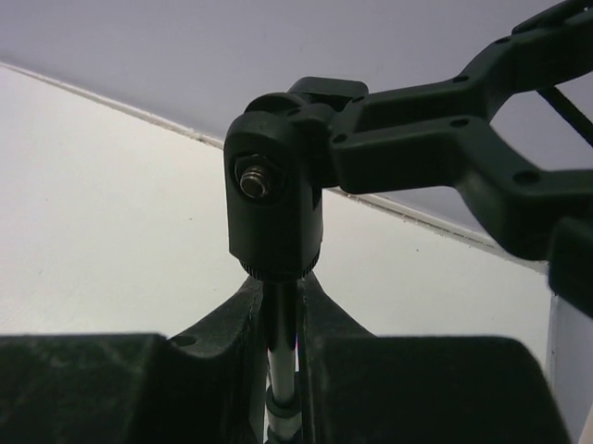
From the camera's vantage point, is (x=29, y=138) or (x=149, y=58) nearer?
(x=149, y=58)

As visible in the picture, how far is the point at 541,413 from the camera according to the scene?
29 millimetres

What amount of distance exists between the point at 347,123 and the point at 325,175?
14 millimetres

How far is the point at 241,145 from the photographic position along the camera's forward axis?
8.5cm

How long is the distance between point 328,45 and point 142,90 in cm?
32.8

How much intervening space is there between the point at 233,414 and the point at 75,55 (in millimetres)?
675

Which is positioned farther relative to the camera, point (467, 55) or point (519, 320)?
point (519, 320)

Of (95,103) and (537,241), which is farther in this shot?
(95,103)

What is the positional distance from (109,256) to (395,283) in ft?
1.083

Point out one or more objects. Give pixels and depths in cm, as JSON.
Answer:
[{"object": "clip", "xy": [445, 153], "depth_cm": 7.7}]

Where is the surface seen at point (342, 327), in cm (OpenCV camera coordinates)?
(1.0, 2.3, 8.2)

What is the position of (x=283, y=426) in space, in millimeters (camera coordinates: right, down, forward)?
(-5, 71, 127)

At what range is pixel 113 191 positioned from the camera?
1.573 feet

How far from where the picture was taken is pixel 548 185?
62 millimetres

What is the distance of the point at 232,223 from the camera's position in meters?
0.097

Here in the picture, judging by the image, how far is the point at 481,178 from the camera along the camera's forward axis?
6.8cm

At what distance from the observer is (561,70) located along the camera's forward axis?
4.18 inches

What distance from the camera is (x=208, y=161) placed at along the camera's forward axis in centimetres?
52.3
